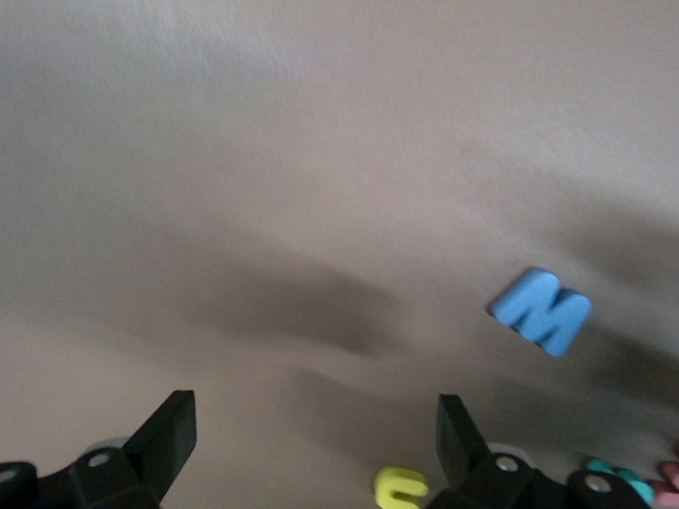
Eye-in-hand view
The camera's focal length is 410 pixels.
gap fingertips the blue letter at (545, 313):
11.2 centimeters
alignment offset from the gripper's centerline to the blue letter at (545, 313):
right 10.3 centimeters and up 3.5 centimeters
